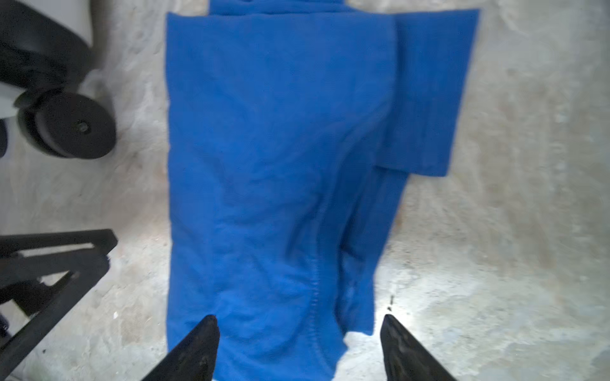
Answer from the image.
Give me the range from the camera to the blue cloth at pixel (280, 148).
The camera is 15.4 cm from the blue cloth at pixel (280, 148).
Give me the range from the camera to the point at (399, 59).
The camera is 13.9 cm from the point at (399, 59).
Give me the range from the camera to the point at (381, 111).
The camera is 13.9 cm from the point at (381, 111).
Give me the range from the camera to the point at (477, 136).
The camera is 13.3 cm from the point at (477, 136).
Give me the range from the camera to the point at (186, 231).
The camera is 18.4 cm from the point at (186, 231).
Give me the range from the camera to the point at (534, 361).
The camera is 13.1 cm from the point at (534, 361).
